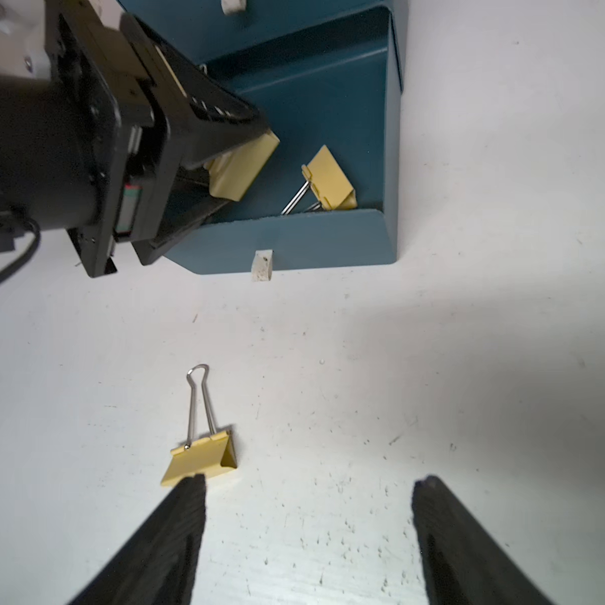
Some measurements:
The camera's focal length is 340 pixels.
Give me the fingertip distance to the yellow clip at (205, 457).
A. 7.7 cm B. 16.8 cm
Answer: B.
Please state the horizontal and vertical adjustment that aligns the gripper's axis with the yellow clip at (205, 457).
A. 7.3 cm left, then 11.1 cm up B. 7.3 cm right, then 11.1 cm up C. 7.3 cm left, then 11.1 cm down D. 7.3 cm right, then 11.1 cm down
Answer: C.
